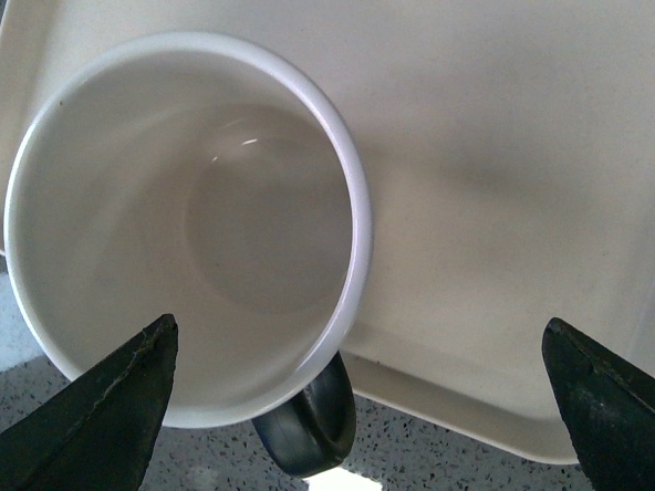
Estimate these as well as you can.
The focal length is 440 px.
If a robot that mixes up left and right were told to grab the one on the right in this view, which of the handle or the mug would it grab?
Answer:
The mug.
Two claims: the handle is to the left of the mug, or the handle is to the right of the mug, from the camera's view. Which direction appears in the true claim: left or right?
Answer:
Right.
